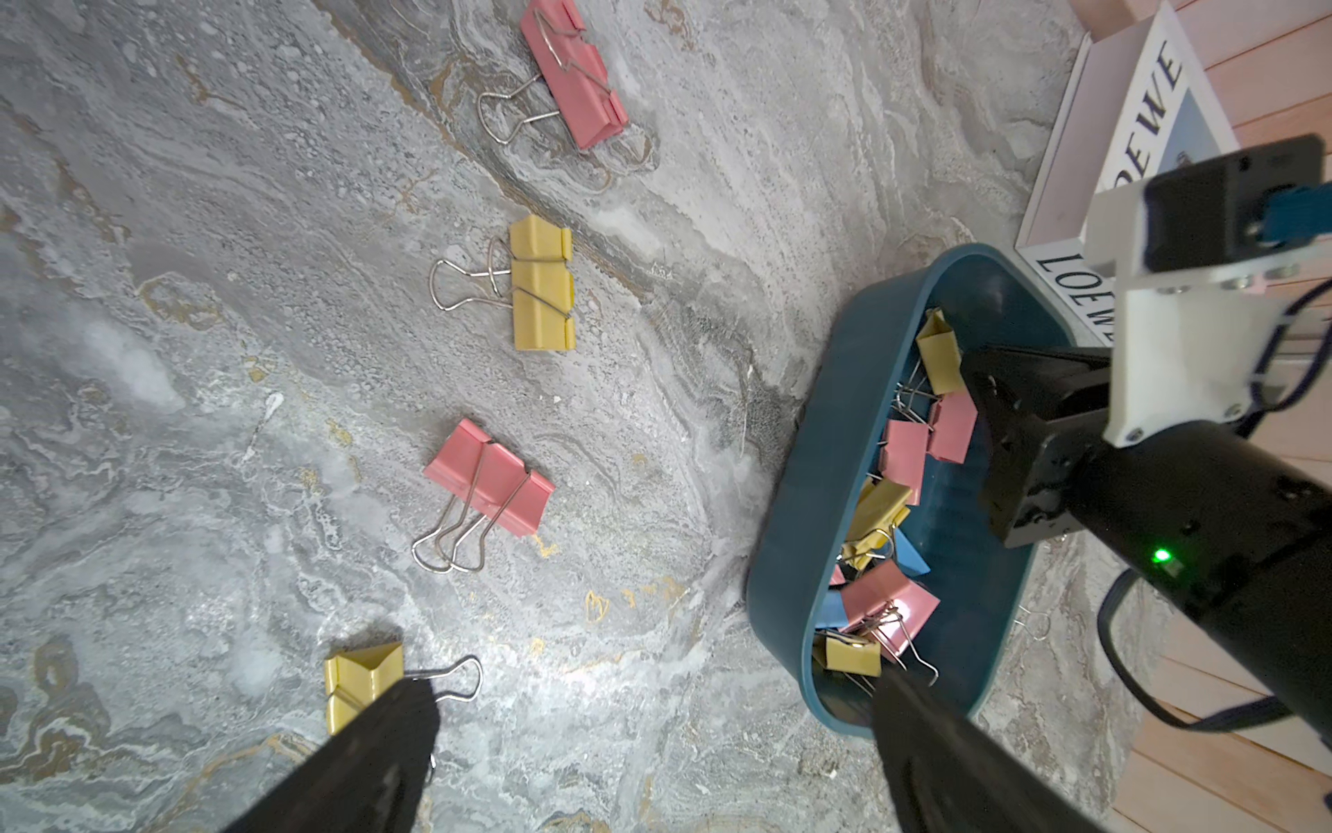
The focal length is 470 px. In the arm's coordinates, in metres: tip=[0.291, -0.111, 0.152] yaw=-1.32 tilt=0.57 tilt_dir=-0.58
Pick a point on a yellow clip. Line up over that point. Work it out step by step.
Yellow clip: pixel (538, 241)
Where the gripper would land: (536, 526)
Gap right in the picture ≈ 0.004 m
Gap up in the picture ≈ 0.111 m
Picture right, in the arm's axes = (cos(yaw), sin(yaw)) = (cos(-1.32), sin(-1.32)) = (0.248, -0.969)
Picture up, in the arm's axes = (-sin(yaw), cos(yaw)) = (0.969, 0.248)
Move = gap right × picture right + gap up × picture up = 0.004 × (0.248, -0.969) + 0.111 × (0.969, 0.248) = (0.109, 0.024) m
New position = tip + move = (0.291, -0.111) + (0.109, 0.024) = (0.400, -0.087) m
Length of the move = √(0.109² + 0.024²) = 0.112 m
Lined up to begin with (within 0.02 m)? 0.112 ≥ 0.02, so no
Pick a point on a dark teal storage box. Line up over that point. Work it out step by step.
Dark teal storage box: pixel (996, 310)
Where the gripper would land: (536, 526)
Gap right in the picture ≈ 0.266 m
Gap up in the picture ≈ 0.096 m
Picture right, in the arm's axes = (cos(yaw), sin(yaw)) = (cos(-1.32), sin(-1.32)) = (0.248, -0.969)
Picture up, in the arm's axes = (-sin(yaw), cos(yaw)) = (0.969, 0.248)
Move = gap right × picture right + gap up × picture up = 0.266 × (0.248, -0.969) + 0.096 × (0.969, 0.248) = (0.159, -0.234) m
New position = tip + move = (0.291, -0.111) + (0.159, -0.234) = (0.450, -0.345) m
Length of the move = √(0.159² + (-0.234)²) = 0.283 m
Lined up to begin with (within 0.02 m)? 0.283 ≥ 0.02, so no
